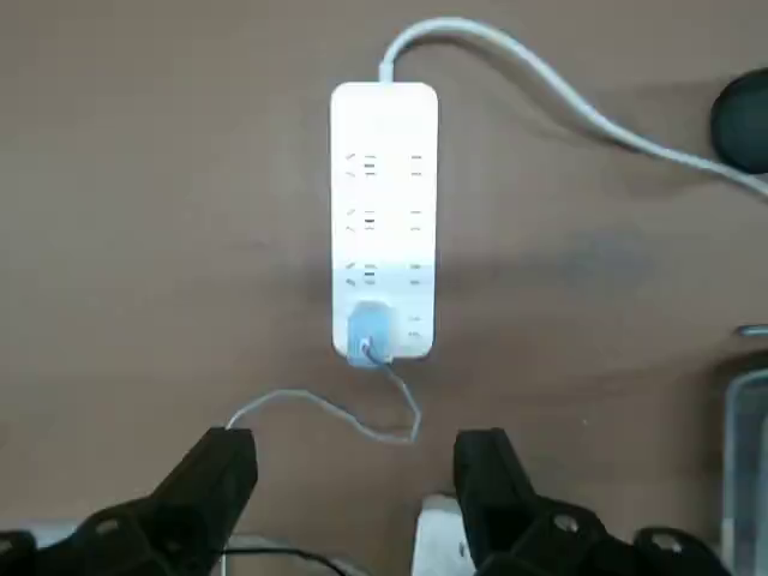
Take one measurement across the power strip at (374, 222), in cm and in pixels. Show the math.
True span ~ 8.0 cm
Opposite edges: (331, 222), (435, 222)
Span in pixels = 435 - 331 = 104 px
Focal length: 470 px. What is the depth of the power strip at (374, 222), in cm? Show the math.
Depth = focal length * true span / span in pixels = 470 * 8.0 / 104 = 36.2 cm
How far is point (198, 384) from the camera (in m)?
0.40
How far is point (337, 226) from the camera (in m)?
0.36
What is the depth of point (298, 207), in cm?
37.8
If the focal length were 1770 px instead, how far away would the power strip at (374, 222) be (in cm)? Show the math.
Depth = focal length * true span / span in pixels = 1770 * 8.0 / 104 = 136.2 cm
